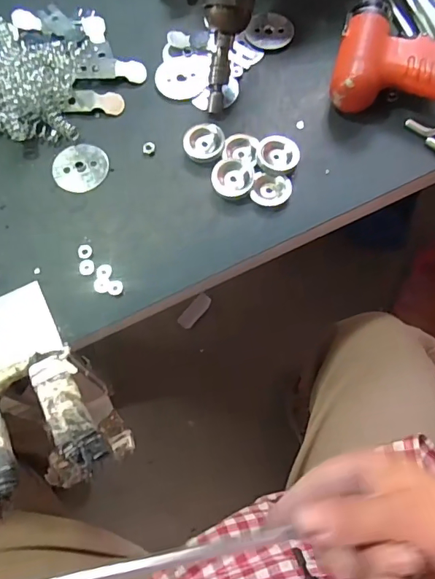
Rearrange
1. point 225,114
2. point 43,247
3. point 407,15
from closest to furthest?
point 43,247, point 225,114, point 407,15

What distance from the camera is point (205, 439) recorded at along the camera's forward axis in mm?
893

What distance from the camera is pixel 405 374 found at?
0.477 meters

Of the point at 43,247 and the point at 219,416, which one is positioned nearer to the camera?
the point at 43,247

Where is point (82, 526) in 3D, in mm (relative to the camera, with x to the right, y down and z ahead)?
(-143, 250, 489)

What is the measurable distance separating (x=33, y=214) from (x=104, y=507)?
0.608m

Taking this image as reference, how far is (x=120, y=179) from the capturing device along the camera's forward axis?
39.0 centimetres

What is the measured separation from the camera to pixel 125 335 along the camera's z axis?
870mm

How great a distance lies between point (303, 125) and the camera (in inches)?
16.19

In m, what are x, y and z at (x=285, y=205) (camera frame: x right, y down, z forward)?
(0.057, -0.070, 0.383)

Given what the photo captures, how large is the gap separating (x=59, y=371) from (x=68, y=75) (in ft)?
0.892

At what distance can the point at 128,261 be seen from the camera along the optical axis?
364 mm

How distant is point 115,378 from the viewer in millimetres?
845

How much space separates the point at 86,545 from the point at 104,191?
1.194 ft

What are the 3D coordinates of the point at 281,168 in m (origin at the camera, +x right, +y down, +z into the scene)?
(0.054, -0.102, 0.389)

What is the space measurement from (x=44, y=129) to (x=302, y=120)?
226 mm

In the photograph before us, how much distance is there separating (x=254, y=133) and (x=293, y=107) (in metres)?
0.050

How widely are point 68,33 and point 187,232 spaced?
239mm

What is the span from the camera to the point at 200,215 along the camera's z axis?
380 millimetres

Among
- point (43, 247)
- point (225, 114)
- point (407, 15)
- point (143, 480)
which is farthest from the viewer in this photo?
point (143, 480)

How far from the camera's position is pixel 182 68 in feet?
1.418

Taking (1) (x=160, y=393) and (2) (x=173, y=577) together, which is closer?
(2) (x=173, y=577)

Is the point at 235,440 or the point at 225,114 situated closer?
the point at 225,114
